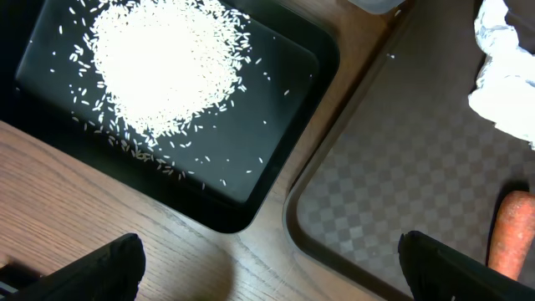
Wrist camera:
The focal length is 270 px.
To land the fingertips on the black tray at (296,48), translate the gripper two centimetres to the right, five centimetres up and nineteen centimetres forward.
